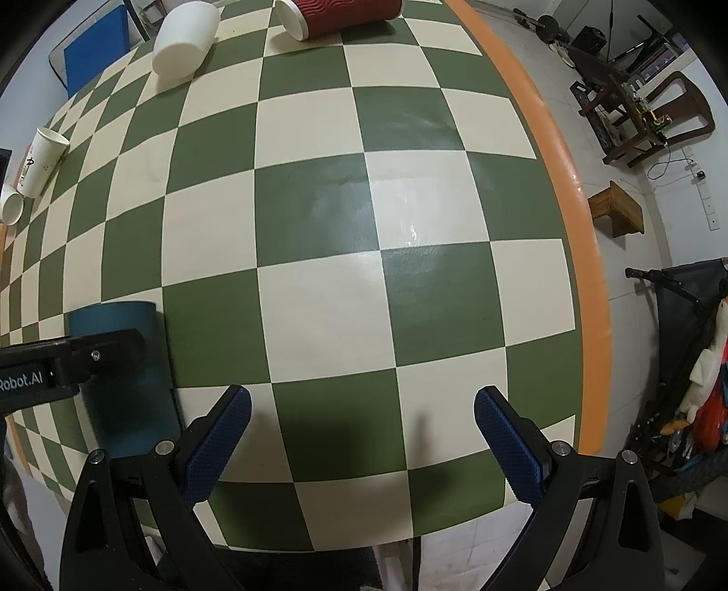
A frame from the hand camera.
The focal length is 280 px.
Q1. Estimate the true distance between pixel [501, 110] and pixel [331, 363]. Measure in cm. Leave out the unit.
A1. 26.4

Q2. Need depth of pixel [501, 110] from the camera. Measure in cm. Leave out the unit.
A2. 18.8

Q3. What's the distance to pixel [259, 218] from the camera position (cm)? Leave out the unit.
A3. 17.4

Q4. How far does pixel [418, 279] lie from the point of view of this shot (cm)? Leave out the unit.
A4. 17.7

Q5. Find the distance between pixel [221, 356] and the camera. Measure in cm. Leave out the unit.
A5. 16.9

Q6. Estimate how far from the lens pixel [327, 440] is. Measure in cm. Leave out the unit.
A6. 16.9

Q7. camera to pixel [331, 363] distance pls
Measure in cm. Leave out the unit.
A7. 17.2

